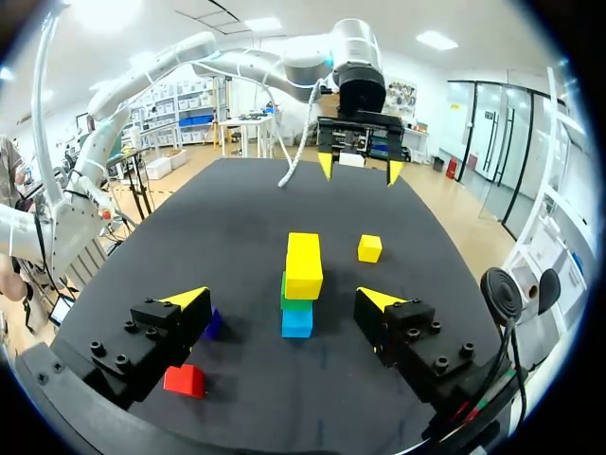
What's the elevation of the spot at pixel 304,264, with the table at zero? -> The spot at pixel 304,264 is 3.5 inches above the table.
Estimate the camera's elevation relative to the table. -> The camera is 8.4 inches above the table.
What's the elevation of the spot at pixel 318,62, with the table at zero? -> Relative to the table, the height of the spot at pixel 318,62 is 11.8 inches.
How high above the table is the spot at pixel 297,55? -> The spot at pixel 297,55 is 12.4 inches above the table.
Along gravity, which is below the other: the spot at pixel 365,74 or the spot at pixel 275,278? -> The one that's lower is the spot at pixel 275,278.
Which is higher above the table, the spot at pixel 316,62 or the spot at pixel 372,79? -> The one that's higher is the spot at pixel 316,62.
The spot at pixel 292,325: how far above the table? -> The spot at pixel 292,325 is 1.1 inches above the table.
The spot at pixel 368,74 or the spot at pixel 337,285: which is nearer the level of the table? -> Of the spot at pixel 368,74 and the spot at pixel 337,285, the spot at pixel 337,285 is lower.
